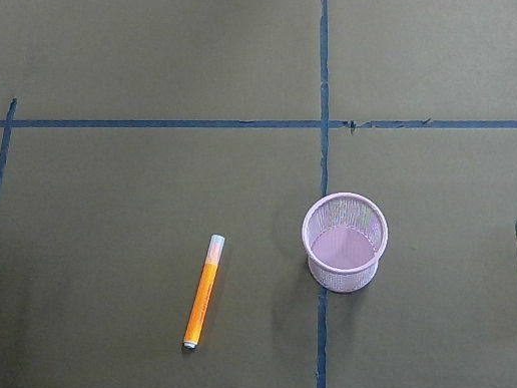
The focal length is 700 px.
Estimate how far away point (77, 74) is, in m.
0.924
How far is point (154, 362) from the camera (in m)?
0.791
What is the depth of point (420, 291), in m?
0.822
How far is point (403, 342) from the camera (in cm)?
80.0
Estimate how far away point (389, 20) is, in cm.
95.6
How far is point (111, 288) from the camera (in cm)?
82.2
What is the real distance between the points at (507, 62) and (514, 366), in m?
0.401
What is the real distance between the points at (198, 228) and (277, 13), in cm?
32.2
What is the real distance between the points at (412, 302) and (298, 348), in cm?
14.3
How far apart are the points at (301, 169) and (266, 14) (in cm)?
23.3
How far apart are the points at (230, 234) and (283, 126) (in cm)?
15.5
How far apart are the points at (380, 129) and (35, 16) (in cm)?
49.5
